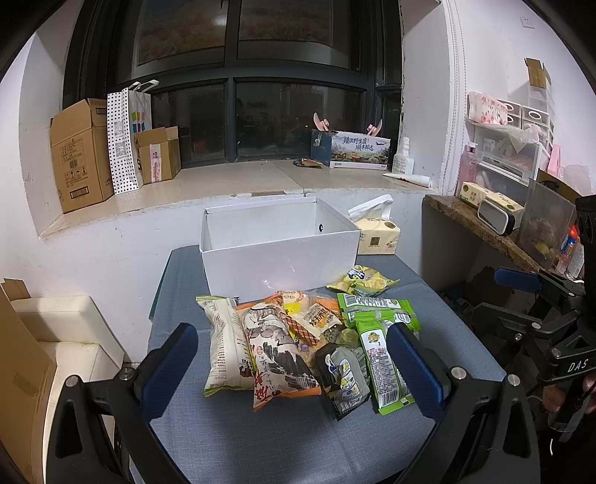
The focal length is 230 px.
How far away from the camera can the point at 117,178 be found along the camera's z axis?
618mm

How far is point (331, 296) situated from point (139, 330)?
72.8 centimetres

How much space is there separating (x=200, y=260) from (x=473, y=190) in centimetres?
92.9

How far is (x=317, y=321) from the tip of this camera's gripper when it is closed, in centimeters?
19.5

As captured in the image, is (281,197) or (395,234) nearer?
(395,234)

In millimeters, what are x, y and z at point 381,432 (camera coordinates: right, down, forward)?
(111, 221, 212)

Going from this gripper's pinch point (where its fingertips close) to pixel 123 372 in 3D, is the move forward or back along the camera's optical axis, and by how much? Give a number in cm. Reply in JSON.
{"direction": "back", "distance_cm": 6.9}

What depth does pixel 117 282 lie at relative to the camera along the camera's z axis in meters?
0.567

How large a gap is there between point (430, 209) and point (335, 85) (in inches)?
30.14

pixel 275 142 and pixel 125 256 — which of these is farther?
pixel 275 142

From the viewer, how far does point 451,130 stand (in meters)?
0.599

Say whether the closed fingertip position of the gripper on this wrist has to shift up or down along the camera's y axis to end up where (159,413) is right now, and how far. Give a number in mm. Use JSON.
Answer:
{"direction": "down", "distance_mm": 25}

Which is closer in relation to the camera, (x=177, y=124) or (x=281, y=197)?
(x=281, y=197)

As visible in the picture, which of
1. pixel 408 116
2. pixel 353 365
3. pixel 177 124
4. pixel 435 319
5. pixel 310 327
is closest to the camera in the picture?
pixel 353 365

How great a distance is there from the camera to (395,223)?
2.455 ft

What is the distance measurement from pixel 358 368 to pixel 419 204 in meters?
0.696

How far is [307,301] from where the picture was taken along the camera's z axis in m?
0.398

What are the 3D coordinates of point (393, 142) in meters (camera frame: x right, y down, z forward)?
(0.471, -0.543, 0.907)

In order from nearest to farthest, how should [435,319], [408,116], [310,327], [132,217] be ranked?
[310,327] < [435,319] < [132,217] < [408,116]

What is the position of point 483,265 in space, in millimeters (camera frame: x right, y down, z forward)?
(1120, 45, 1007)

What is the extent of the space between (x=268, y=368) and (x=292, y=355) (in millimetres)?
32

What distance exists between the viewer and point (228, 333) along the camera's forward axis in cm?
29.1

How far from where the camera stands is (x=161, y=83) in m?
0.667

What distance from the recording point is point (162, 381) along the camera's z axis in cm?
7.0

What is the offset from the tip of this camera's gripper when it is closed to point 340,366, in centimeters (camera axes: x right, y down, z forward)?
(5.5, 9.2, 11.1)

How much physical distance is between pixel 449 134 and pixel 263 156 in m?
0.845

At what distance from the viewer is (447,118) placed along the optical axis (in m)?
0.577
